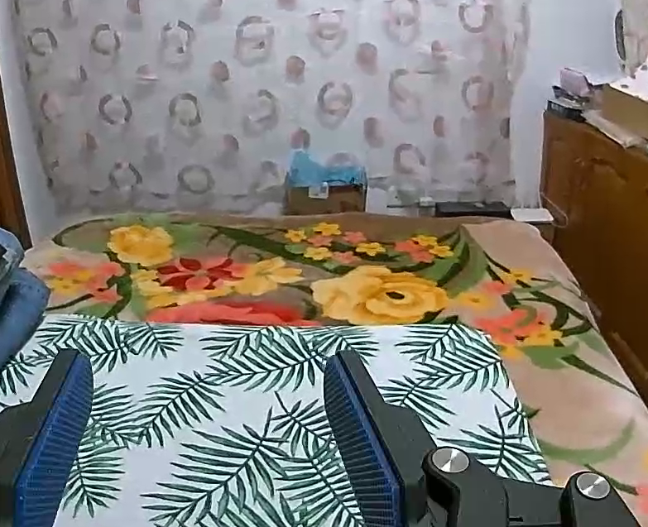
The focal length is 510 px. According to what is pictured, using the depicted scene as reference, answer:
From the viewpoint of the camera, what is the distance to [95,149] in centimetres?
206.2

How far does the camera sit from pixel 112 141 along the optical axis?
6.710 feet

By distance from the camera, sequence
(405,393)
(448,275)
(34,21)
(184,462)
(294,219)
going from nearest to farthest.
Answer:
(184,462) < (405,393) < (448,275) < (294,219) < (34,21)

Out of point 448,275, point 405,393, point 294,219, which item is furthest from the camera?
point 294,219

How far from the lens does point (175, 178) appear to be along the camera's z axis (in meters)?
2.12

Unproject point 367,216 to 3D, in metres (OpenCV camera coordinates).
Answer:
(0.128, -0.136, 1.531)

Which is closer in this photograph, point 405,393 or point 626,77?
point 405,393

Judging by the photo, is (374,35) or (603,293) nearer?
(603,293)

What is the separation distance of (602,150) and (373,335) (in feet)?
4.82

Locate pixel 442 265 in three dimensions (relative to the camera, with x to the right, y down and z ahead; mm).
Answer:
(288, 8, 1242)

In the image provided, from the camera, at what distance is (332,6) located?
183.7cm

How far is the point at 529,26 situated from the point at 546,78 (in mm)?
216

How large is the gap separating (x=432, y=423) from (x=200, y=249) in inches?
40.20

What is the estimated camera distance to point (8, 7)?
176.2cm

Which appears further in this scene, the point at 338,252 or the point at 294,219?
the point at 294,219

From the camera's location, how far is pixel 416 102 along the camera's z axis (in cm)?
197.0

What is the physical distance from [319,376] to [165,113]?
71.20 inches

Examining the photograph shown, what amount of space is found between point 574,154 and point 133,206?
1845mm

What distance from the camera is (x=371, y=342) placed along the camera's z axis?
1.690 ft

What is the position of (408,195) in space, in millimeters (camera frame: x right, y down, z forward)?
(350, -271, 2108)

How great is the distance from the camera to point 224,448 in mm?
383

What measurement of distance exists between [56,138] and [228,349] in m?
1.98

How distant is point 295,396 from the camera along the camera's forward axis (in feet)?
1.45
